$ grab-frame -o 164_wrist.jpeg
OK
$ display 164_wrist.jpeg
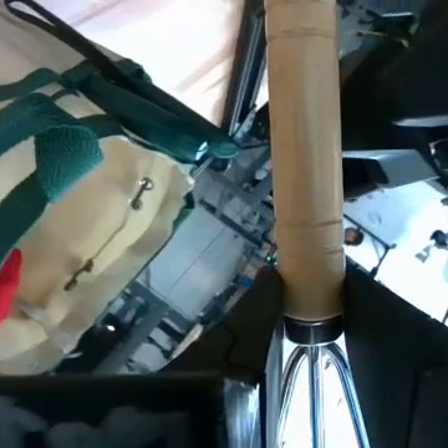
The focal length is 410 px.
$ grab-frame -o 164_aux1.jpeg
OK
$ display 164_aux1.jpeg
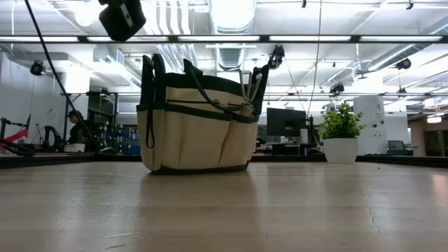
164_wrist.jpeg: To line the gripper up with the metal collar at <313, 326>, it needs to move 0.3 centimeters left.
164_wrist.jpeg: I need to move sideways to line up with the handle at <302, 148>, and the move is 0.6 centimeters left.
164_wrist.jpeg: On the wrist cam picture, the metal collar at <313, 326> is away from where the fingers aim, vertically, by 0.3 centimeters down.
